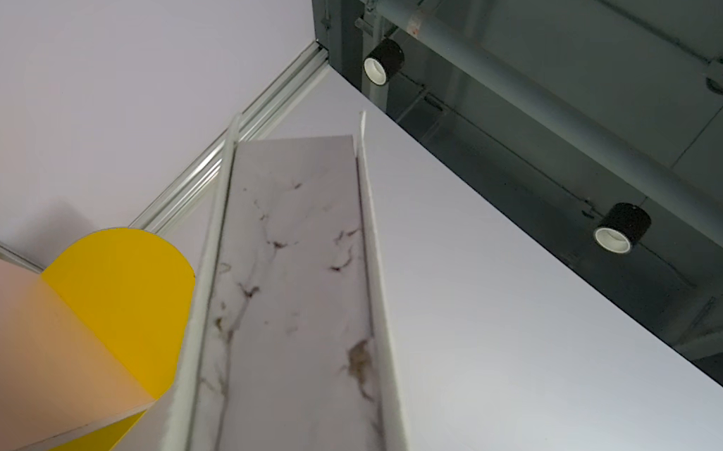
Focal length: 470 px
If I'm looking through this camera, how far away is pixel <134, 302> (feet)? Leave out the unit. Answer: 1.7
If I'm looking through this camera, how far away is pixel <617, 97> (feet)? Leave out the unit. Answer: 9.3
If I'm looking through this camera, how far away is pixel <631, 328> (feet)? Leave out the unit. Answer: 2.3
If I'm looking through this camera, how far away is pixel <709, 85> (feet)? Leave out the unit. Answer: 8.3
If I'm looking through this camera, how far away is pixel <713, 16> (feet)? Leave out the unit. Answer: 7.8
